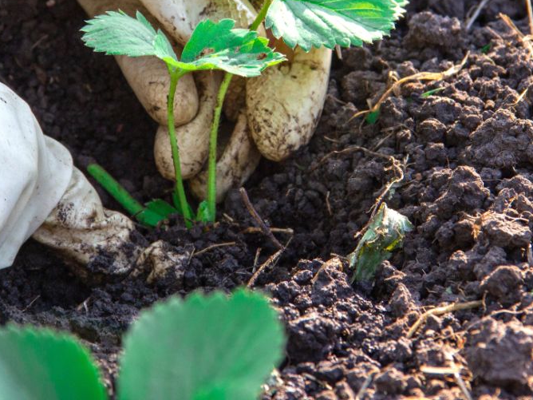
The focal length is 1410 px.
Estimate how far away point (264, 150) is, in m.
0.502
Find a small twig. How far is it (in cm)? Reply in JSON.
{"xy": [416, 78], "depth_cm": 50.4}
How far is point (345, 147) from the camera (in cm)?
50.4
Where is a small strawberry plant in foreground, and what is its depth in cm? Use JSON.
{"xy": [283, 0], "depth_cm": 47.0}
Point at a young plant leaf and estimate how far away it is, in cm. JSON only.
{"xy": [195, 53], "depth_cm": 44.7}
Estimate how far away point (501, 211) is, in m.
0.451
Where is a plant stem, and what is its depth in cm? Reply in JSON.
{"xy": [216, 122], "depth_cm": 47.5}
